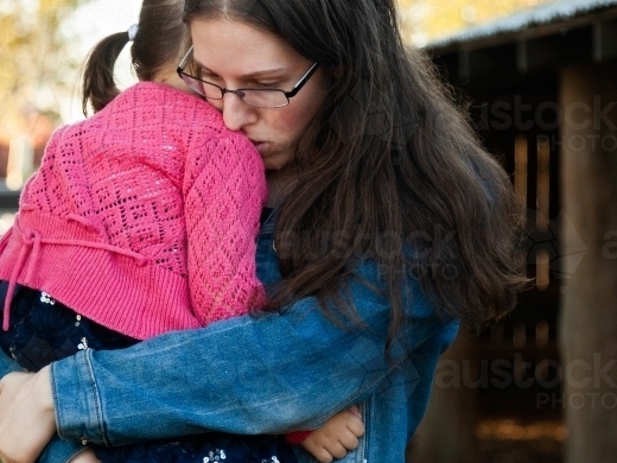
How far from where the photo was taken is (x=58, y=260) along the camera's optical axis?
1662 mm

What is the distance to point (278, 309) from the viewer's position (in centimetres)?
161

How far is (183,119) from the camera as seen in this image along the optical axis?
1.74 m

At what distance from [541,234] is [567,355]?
7.44 feet

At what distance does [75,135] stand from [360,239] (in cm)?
45

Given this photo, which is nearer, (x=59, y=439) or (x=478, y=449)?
(x=59, y=439)

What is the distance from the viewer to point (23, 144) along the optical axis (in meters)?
16.1

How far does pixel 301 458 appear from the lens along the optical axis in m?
1.73

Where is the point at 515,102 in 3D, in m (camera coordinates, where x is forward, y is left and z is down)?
(7.70, -1.32, -0.82)

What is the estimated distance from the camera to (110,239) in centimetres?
166

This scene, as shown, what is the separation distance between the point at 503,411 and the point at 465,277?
25.0 ft

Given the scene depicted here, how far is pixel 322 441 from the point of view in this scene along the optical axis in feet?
5.56

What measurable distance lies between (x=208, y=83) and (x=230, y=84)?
0.06 meters

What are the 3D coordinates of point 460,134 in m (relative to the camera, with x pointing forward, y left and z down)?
(1.85, -0.23, -0.15)

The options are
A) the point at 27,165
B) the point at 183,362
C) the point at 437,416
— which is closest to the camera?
the point at 183,362

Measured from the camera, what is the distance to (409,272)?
1660 millimetres

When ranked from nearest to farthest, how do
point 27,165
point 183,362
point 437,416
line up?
point 183,362, point 437,416, point 27,165

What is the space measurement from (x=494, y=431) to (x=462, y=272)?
749cm

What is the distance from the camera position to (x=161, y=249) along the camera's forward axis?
5.46 feet

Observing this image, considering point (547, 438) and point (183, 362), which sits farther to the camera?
point (547, 438)

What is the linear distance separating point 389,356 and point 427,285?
111 mm

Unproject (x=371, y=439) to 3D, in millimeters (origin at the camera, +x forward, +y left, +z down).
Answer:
(1766, -92, 301)

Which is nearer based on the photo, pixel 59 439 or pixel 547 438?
pixel 59 439
